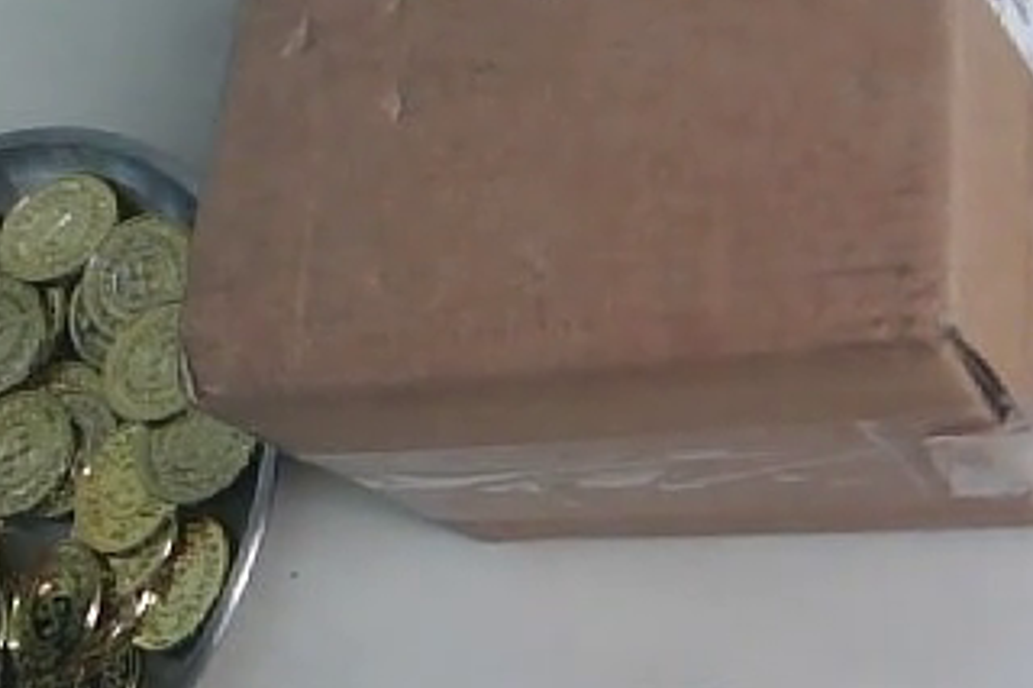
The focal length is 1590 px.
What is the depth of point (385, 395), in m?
0.259
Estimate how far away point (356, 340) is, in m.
0.259
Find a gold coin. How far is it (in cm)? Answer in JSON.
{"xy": [50, 234], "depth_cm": 43.3}
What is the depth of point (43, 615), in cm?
39.4
